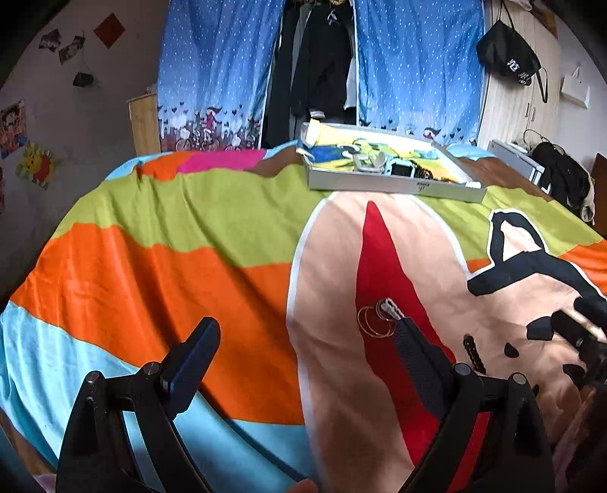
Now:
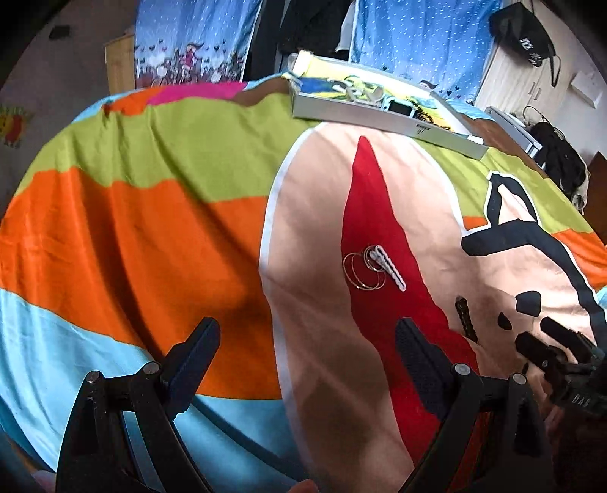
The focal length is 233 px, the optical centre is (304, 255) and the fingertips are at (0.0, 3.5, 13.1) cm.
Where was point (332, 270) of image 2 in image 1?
[348, 322]
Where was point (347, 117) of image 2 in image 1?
[355, 185]
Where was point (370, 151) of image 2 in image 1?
[377, 214]
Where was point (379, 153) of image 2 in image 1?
[385, 215]
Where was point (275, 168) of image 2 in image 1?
[296, 238]
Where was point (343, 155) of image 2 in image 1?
[353, 220]
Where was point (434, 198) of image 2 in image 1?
[438, 249]
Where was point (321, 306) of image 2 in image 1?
[339, 352]
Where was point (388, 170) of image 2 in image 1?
[395, 229]
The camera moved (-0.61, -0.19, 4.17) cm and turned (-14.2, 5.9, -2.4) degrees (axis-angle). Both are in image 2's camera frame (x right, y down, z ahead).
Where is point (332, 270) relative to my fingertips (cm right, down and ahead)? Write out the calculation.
In image 1: (348, 322)
Lens distortion: too large to triangulate
Depth by eye ≈ 22.4 cm
Right of the camera = (x - centre x) × depth / focal length = (332 - 304) × 22.4 / 233 = 2.7 cm
Down from the camera = (y - centre y) × depth / focal length = (270 - 255) × 22.4 / 233 = 1.4 cm
Offset = (right, down, depth) - fingertips = (2.7, 1.4, 22.4) - (0.0, 3.5, 13.1) = (2.7, -2.1, 9.3) cm
Between the fingers? no
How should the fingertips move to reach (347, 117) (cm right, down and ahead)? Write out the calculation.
In image 1: (355, 185)
Lens distortion: too large to triangulate
Depth by eye ≈ 26.1 cm
Right of the camera ≈ 5.5 cm
Down from the camera ≈ -17.9 cm
Offset = (right, down, depth) - fingertips = (5.5, -17.9, 26.1) - (0.0, 3.5, 13.1) = (5.5, -21.4, 13.0) cm
Between the fingers? no
